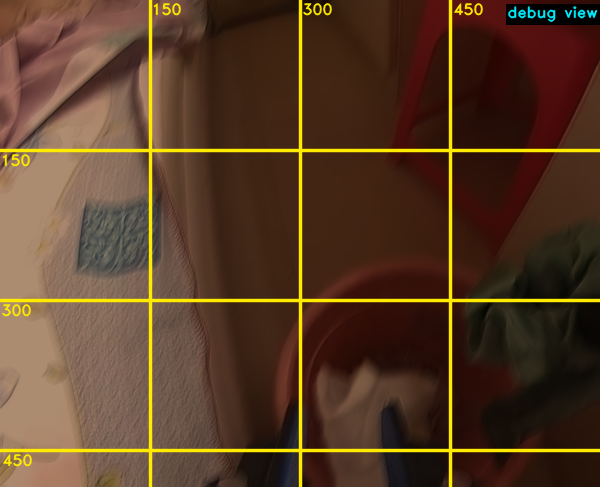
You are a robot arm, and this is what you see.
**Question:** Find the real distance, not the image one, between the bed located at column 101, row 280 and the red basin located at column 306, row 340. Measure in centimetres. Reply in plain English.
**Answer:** The vector from the bed located at column 101, row 280 to the red basin located at column 306, row 340 has a length of 22.0 cm.

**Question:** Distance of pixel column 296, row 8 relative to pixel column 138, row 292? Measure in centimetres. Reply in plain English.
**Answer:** In the real scene, pixel column 138, row 292 and pixel column 296, row 8 are separated by 141.0 cm, point to point.

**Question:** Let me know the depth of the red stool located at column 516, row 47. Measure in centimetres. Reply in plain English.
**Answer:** The camera's distance to the red stool located at column 516, row 47 comes out to 37.1 cm.

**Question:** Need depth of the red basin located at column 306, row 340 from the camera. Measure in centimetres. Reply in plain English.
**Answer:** Seen from the camera, the red basin located at column 306, row 340 lies at a depth of 35.0 cm.

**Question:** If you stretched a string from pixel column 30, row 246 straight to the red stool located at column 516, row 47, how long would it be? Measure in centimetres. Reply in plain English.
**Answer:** The distance separating pixel column 30, row 246 and the red stool located at column 516, row 47 is roughly 61.9 cm.

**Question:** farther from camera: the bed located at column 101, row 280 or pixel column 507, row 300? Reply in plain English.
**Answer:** Of the bed located at column 101, row 280 and pixel column 507, row 300, the camera is farther from the bed located at column 101, row 280.

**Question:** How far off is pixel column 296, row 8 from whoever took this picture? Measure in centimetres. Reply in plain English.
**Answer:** From the viewpoint of this photo, pixel column 296, row 8 is 130.3 cm away.

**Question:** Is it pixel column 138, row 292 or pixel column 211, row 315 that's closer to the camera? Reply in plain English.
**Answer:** Between pixel column 138, row 292 and pixel column 211, row 315, the lens is nearest to pixel column 138, row 292.

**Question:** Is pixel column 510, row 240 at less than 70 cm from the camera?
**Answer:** yes

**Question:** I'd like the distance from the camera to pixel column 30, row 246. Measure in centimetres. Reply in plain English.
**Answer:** The depth of pixel column 30, row 246 is 33.5 cm.

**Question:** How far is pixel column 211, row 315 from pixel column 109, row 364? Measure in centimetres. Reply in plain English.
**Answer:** The direct distance between pixel column 211, row 315 and pixel column 109, row 364 works out to 16.3 cm.

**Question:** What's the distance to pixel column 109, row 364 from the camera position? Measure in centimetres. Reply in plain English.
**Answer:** The camera is separated from pixel column 109, row 364 by 29.8 cm.

